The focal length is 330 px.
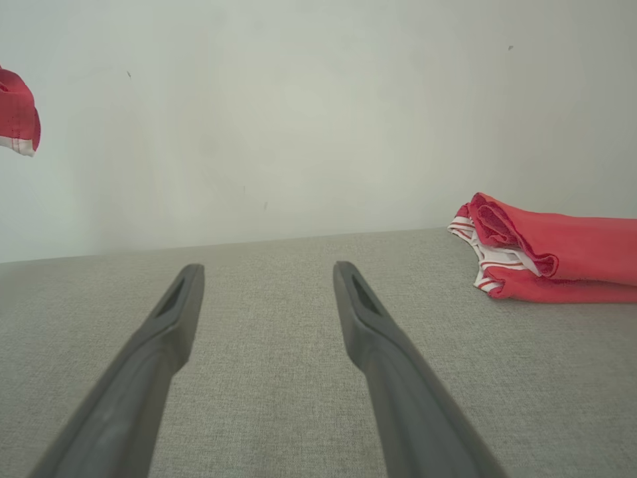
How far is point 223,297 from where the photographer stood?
1.006 feet

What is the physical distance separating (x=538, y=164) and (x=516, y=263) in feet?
1.077

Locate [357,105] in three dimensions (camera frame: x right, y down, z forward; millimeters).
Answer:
(59, -208, 532)

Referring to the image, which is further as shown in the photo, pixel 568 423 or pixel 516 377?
pixel 516 377

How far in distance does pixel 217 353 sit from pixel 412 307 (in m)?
0.164

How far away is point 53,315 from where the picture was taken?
29.0 centimetres

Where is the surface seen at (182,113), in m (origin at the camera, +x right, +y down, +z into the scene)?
(-0.226, -0.211, 0.535)

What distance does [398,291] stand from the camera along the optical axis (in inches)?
11.83

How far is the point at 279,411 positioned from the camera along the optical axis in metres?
0.194

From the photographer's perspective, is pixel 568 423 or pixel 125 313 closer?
pixel 568 423

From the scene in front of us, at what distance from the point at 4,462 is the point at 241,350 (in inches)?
6.48

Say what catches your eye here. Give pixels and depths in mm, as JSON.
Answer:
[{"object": "folded red garment", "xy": [585, 259], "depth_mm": 269}]

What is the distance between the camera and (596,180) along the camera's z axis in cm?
56.4

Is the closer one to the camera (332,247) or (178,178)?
(332,247)

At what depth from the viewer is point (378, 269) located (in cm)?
34.0

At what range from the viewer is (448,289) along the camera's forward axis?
30.1cm

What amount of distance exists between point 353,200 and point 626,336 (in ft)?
1.333

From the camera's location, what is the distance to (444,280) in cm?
31.4
